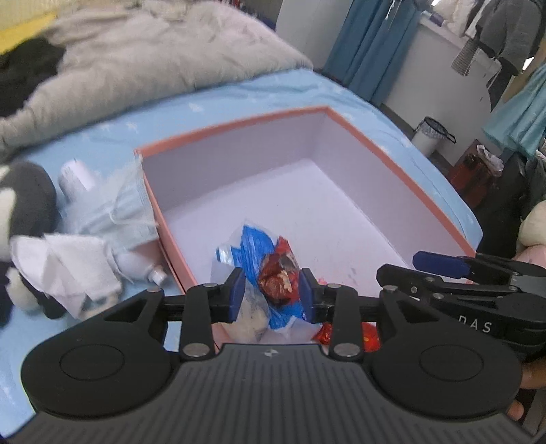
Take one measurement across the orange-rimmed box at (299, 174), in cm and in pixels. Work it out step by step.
Real span ≈ 23.8 cm
Edge pixels: (284, 111), (324, 278)
Span in the image = √((324 - 284)² + (278 - 111)²) = 172 px
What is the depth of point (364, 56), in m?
1.710
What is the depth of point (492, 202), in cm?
106.2
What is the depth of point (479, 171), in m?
1.104
